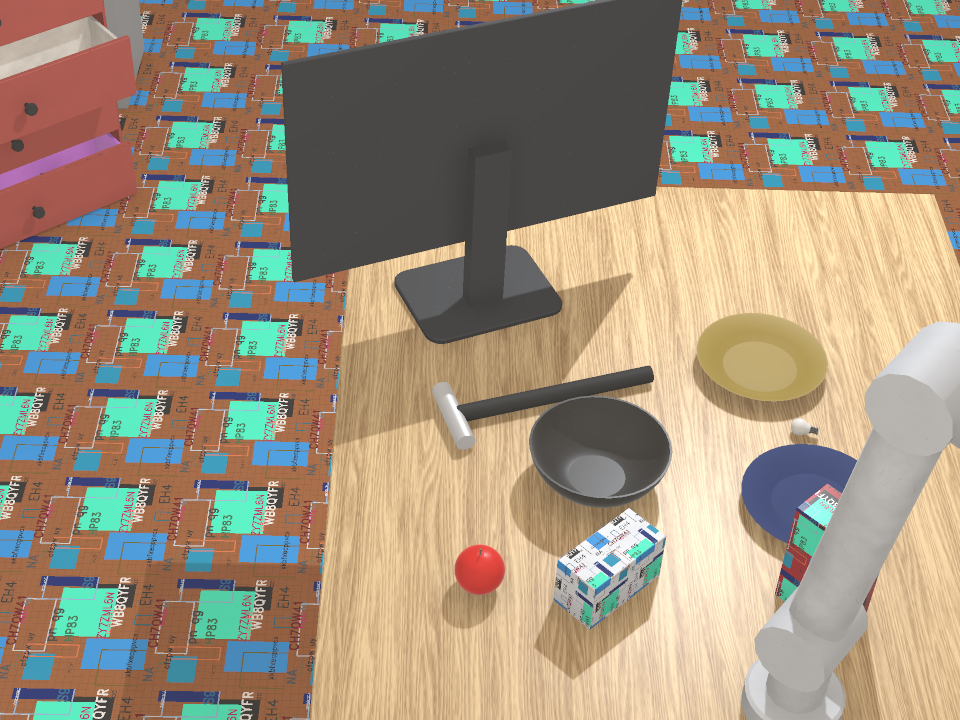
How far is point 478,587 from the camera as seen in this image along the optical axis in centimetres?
199.1

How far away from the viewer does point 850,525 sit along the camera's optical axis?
164.3cm

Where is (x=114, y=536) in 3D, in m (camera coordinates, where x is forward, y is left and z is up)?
(3.020, 0.680, -0.328)

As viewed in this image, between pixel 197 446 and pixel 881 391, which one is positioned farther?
pixel 197 446

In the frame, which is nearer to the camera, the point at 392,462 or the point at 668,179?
the point at 392,462

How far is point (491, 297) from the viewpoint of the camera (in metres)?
2.420

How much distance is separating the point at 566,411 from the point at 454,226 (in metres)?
0.331

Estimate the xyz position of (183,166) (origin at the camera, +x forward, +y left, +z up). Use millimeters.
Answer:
(3880, 709, 462)

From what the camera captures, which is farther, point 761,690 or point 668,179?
point 668,179

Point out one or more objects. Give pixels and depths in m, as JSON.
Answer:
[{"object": "box", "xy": [609, 568], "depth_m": 1.964}, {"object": "monitor", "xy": [474, 150], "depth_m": 2.244}]

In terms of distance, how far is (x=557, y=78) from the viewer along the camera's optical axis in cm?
223.4

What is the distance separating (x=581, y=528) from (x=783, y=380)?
1.375 ft

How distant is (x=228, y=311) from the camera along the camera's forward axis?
3.500 metres

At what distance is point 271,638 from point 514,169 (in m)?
1.028

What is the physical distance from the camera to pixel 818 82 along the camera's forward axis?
167.65 inches

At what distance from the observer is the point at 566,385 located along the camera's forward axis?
2.274 metres

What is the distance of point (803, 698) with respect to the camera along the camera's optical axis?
184.9cm

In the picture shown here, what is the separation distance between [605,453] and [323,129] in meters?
0.576
